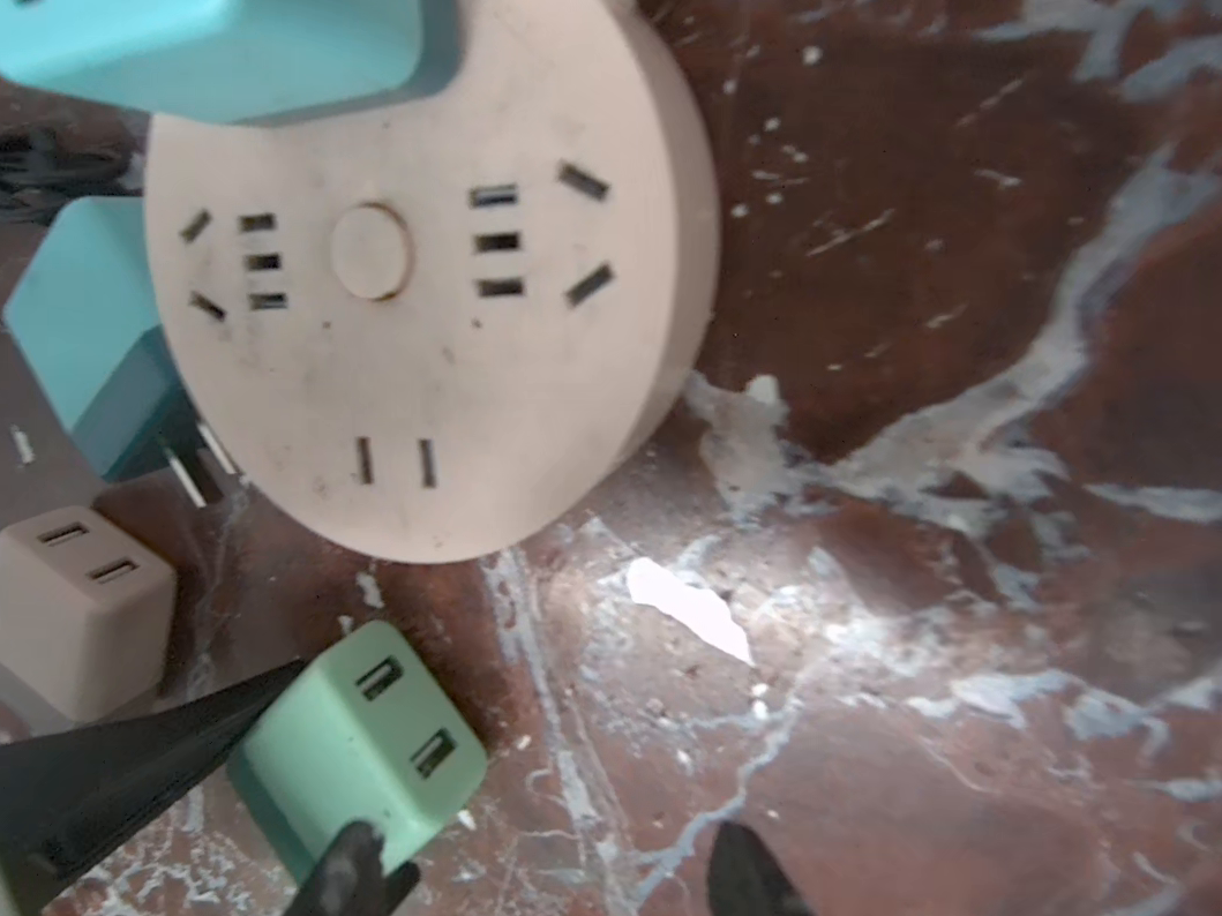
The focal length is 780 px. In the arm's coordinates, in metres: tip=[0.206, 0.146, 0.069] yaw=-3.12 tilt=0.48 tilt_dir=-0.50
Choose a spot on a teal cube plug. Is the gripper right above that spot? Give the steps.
Teal cube plug: at (360, 746)
Going straight down, the gripper lands at: (676, 620)
Gap right in the image ~ -0.057 m
Gap up in the image ~ -0.026 m
Image right, in the arm's axes = (cos(yaw), sin(yaw)) = (cos(-3.12), sin(-3.12)) = (-1.000, -0.022)
Image up, in the arm's axes = (-sin(yaw), cos(yaw)) = (0.022, -1.000)
Move = gap right * image right + gap up * image up = -0.057 * (-1.000, -0.022) + (-0.026) * (0.022, -1.000) = (0.056, 0.027) m
New position = tip + move = (0.206, 0.146) + (0.056, 0.027) = (0.262, 0.173) m
Length of the move = sqrt(0.056**2 + 0.027**2) = 0.062 m
Lined up (within 0.02 m)? 0.062 >= 0.02, so no
